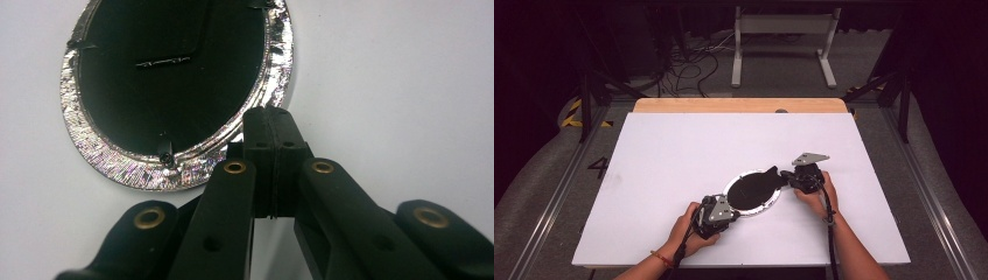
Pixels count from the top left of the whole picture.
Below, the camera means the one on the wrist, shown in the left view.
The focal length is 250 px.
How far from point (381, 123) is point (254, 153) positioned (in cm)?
6.5

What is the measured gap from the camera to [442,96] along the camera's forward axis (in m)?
0.11

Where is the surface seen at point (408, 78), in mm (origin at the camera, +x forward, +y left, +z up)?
(119, -77, 29)

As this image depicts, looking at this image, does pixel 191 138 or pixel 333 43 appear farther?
pixel 333 43

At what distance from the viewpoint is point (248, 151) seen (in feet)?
0.27

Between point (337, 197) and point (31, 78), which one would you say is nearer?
point (337, 197)

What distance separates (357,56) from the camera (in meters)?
0.13

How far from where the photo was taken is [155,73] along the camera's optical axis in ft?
0.42

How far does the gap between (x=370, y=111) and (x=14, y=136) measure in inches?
6.94

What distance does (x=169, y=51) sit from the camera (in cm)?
13.6

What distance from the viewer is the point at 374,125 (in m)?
0.11

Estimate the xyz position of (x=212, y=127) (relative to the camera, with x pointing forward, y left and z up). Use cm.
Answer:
(11.2, 1.5, 0.5)

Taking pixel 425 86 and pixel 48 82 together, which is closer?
pixel 425 86

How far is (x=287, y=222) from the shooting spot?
0.292 ft

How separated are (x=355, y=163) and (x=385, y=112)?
2.9 cm

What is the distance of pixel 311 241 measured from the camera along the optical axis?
2.82 inches

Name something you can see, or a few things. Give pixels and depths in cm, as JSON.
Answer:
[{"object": "black back panel", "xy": [169, 88], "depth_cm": 12.5}]

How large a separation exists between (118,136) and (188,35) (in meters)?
0.07
